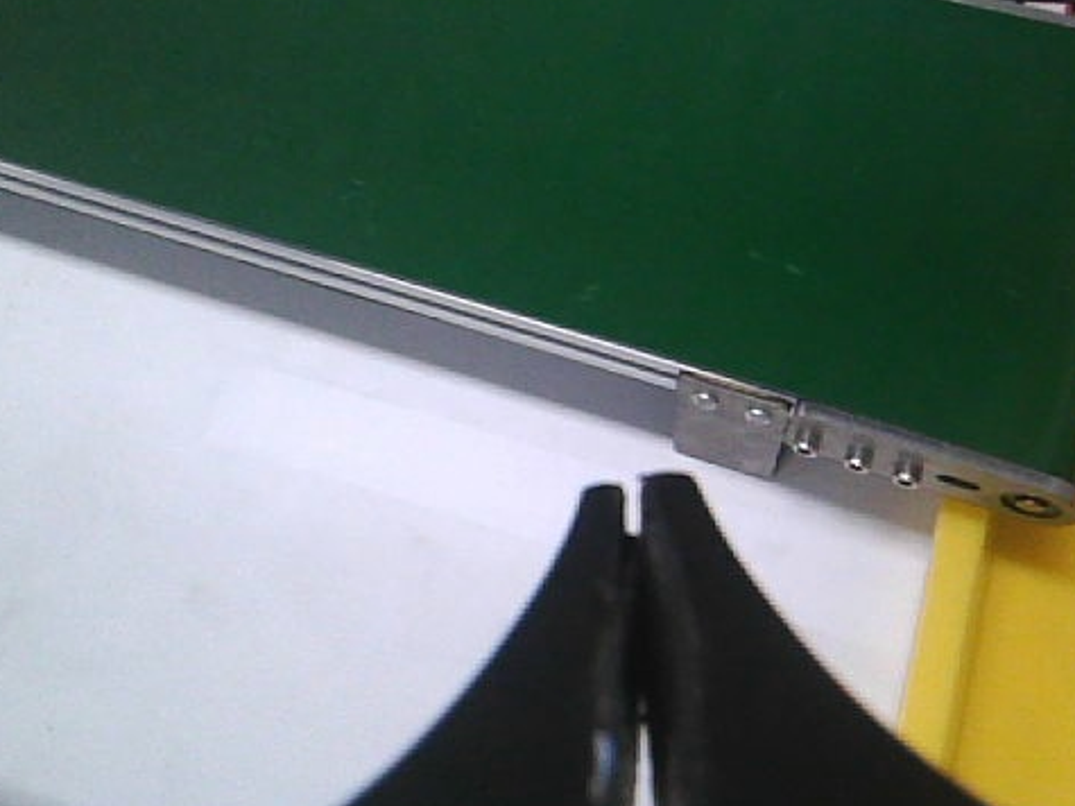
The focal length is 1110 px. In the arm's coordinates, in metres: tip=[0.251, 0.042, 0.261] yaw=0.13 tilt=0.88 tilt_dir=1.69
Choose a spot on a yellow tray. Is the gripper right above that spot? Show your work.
Yellow tray: pixel (1005, 709)
Spot straight below the gripper: (655, 786)
Error right in the image ≈ 0.104 m
Error up in the image ≈ 0.020 m
Image right, in the arm's axes = (cos(yaw), sin(yaw)) = (cos(0.13), sin(0.13)) = (0.992, 0.130)
Image up, in the arm's axes = (-sin(yaw), cos(yaw)) = (-0.130, 0.992)
Move = error right · image right + error up · image up = 0.104 · (0.992, 0.130) + 0.020 · (-0.130, 0.992) = (0.101, 0.033) m
Goal = tip + move = (0.251, 0.042) + (0.101, 0.033) = (0.352, 0.075) m
Length of the move = √(0.101² + 0.033²) = 0.106 m
Lined up (within 0.02 m)? 0.106 ≥ 0.02, so no
